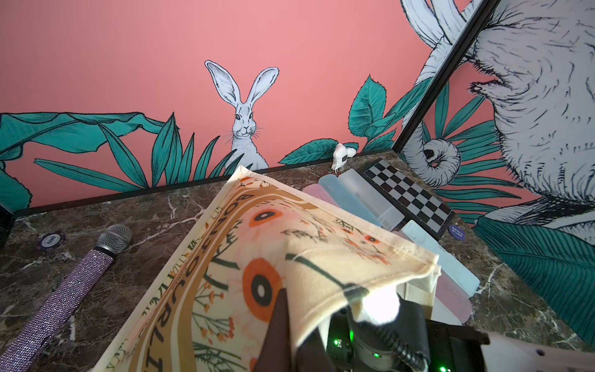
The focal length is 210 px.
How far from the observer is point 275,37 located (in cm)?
44.8

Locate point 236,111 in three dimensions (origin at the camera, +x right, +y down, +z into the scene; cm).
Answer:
(-14.0, -16.2, 52.2)

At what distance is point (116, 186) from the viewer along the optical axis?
521 mm

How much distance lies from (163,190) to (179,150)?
0.113 metres

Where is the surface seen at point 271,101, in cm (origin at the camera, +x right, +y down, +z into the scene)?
(-5.3, -19.4, 54.5)

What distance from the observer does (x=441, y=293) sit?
1.576ft

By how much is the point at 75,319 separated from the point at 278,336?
49.0 cm

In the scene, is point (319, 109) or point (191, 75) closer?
point (191, 75)

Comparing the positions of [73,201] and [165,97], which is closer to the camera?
[165,97]

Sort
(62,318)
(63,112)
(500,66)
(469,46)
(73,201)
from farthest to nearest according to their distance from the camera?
(469,46)
(500,66)
(73,201)
(63,112)
(62,318)

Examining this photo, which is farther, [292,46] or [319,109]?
[319,109]

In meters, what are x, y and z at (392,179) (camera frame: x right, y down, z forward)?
(0.332, -0.002, 0.692)

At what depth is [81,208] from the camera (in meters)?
0.473

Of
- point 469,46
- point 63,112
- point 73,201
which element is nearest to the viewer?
point 63,112

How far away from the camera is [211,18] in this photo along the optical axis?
383mm

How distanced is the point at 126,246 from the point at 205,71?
0.382 meters

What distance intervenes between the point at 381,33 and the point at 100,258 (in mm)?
779

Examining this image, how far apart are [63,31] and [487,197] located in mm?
1067

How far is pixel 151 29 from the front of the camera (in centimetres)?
35.8

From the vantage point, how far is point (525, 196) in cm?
58.3

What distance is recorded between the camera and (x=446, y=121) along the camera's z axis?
73.7cm

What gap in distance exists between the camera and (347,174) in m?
0.681

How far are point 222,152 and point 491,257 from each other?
81.5cm
